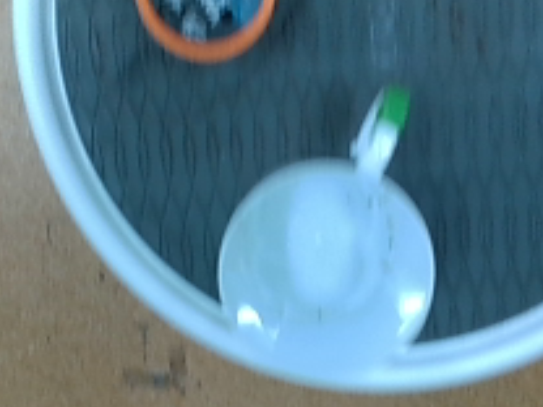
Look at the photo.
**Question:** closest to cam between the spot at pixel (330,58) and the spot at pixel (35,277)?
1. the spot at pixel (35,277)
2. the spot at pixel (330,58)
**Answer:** 2

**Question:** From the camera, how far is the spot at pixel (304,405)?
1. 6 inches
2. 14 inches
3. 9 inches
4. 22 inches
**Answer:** 4

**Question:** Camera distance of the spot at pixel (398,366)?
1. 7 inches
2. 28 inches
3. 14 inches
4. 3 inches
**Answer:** 3

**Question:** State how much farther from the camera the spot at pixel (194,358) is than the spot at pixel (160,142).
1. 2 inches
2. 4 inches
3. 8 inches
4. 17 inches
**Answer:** 3

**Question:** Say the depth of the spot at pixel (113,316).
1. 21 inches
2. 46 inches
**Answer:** 1

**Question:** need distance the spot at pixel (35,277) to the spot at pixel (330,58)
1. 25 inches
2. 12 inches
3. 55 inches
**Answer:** 2

